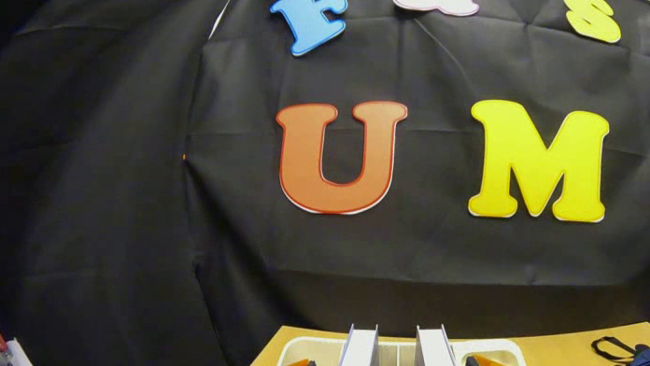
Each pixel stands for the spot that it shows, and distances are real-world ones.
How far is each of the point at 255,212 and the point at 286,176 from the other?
0.348 ft

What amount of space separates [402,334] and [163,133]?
697 millimetres

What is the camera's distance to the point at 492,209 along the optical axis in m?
0.457

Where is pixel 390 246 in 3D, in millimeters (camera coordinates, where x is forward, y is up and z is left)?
(519, -131, -120)

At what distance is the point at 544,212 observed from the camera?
429 millimetres

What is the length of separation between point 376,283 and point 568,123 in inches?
20.55

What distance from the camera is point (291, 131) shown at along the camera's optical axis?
0.560 metres

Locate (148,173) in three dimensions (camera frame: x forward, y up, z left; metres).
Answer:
(0.519, 0.041, 0.357)

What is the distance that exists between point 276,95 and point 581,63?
629 mm

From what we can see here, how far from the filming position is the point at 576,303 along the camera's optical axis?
41.5 centimetres

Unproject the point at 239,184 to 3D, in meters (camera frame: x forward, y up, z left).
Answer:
(0.591, 0.002, 0.176)

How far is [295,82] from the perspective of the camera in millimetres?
560

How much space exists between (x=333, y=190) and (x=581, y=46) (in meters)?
0.647

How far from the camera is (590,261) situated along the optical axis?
40.2 centimetres

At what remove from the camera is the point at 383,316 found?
540mm

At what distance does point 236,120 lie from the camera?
0.582m

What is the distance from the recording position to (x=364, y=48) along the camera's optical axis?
52.7 cm

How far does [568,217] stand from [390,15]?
1.907ft
